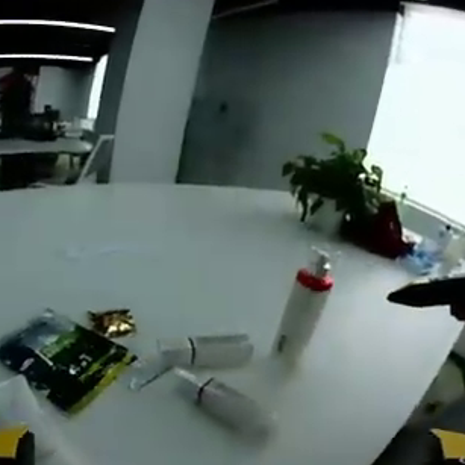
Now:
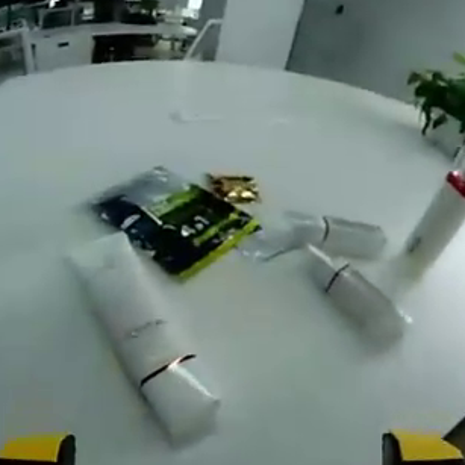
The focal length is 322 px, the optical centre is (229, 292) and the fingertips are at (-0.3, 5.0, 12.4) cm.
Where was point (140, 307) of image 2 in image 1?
[41, 439]
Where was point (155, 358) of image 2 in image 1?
out of view
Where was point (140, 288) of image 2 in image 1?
[38, 423]
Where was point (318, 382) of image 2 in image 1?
out of view
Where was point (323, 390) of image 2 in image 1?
out of view
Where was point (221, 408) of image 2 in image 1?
out of view
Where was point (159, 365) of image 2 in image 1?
out of view
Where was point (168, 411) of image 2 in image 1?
out of view
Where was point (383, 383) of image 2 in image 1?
out of view
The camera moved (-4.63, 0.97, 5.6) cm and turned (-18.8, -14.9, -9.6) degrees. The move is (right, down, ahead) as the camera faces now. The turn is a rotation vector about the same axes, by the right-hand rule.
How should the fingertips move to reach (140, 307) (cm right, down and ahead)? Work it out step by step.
Match in image 1: (41, 439)
Lens distortion: too large to triangulate
Estimated depth ≈ 22.4 cm
Right of the camera = (x - centre x) * depth / focal length = (140 - 229) * 22.4 / 322 = -6.2 cm
Down from the camera = (y - centre y) * depth / focal length = (307 - 292) * 22.4 / 322 = 1.0 cm
From the fingertips = (right, down, depth) - fingertips = (-6.2, 1.0, 22.4) - (-0.3, 5.0, 12.4) = (-5.9, -4.0, 10.0) cm
Would the fingertips close on that exact spot? no
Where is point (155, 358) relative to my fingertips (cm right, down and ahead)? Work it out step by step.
Match in image 1: out of view, so can't triangulate
Estimated depth ≈ 19.7 cm
Right of the camera ≈ -4.7 cm
Down from the camera ≈ 4.2 cm
From the fingertips = (right, down, depth) - fingertips = (-4.7, 4.2, 19.7) - (-0.3, 5.0, 12.4) = (-4.4, -0.8, 7.3) cm
Would the fingertips close on that exact spot? no
